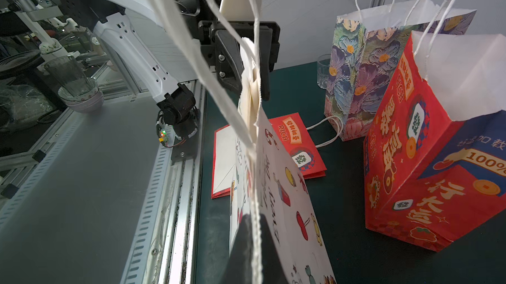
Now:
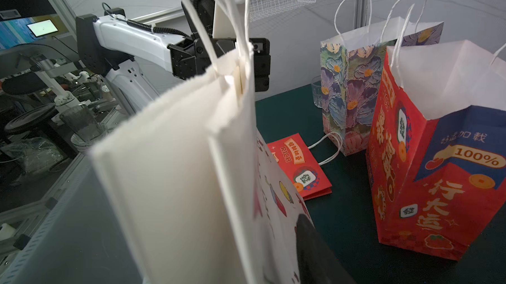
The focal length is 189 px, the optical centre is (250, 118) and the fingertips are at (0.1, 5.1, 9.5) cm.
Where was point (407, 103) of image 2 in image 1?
[429, 98]
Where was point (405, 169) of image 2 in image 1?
[411, 166]
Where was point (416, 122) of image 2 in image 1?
[437, 121]
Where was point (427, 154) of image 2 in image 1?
[439, 155]
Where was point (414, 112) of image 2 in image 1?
[437, 110]
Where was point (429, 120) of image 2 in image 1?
[453, 121]
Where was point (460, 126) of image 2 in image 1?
[481, 130]
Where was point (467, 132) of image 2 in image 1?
[487, 137]
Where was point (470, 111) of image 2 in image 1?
[499, 116]
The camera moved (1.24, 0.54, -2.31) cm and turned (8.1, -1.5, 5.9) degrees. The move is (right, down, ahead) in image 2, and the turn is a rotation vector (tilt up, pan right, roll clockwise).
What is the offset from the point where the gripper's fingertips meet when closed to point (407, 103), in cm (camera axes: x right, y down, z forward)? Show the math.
Match in image 1: (429, 98)
Lens distortion: small
Corrected for the turn = (429, 98) rotated by (-8.1, 1.5, -5.9) degrees = (435, 106)
Parallax in x = 435 - 407 = 28 px
Pixels from centre = 435 - 250 = 185 px
Depth = (focal length × move right - pixels from centre × move ahead) / parallax = (189 × 1.24 - 185 × (-2.31)) / 28 = (234.36 - (-427.35)) / 28 = 661.71 / 28 = 23.6 cm
Right of the camera ≈ 19.5 cm
Down from the camera ≈ -1.7 cm
Offset = (right, down, depth) - fingertips = (19.5, -1.7, 23.6) - (0.1, 5.1, 9.5) = (19.4, -6.8, 14.1) cm
Is that point where the fingertips would close? no
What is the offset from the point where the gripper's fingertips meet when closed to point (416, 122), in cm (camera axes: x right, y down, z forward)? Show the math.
Match in image 1: (437, 121)
Lens distortion: small
Corrected for the turn = (437, 121) rotated by (-8.1, 1.5, -5.9) degrees = (449, 128)
Parallax in x = 449 - 416 = 33 px
Pixels from centre = 449 - 250 = 199 px
Depth = (focal length × move right - pixels from centre × move ahead) / parallax = (189 × 1.24 - 199 × (-2.31)) / 33 = (234.36 - (-459.69)) / 33 = 694.05 / 33 = 21.0 cm
Right of the camera = (x - centre x) × depth / focal length = (416 - 250) × 21.0 / 189 = 18.4 cm
Down from the camera = (y - centre y) × depth / focal length = (122 - 118) × 21.0 / 189 = 0.4 cm
Offset = (right, down, depth) - fingertips = (18.4, 0.4, 21.0) - (0.1, 5.1, 9.5) = (18.3, -4.7, 11.5) cm
Is that point where the fingertips would close? no
